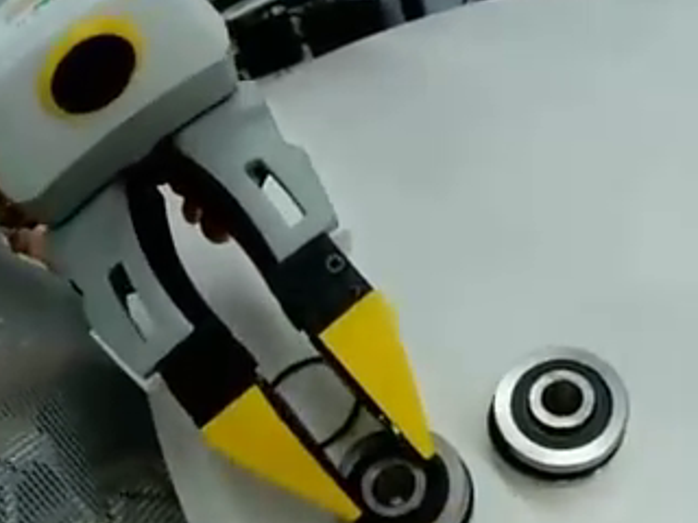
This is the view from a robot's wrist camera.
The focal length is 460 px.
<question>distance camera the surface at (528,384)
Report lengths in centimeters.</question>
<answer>Approx. 13.0 centimeters.</answer>
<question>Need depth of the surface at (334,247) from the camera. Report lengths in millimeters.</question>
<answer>Approx. 133 millimeters.</answer>
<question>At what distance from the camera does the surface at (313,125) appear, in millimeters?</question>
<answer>Approx. 382 millimeters.</answer>
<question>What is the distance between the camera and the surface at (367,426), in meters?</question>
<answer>Approx. 0.159 meters.</answer>
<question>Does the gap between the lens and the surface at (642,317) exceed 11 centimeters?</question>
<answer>Yes.</answer>
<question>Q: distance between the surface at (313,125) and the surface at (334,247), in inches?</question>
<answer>Approx. 10.8 inches.</answer>
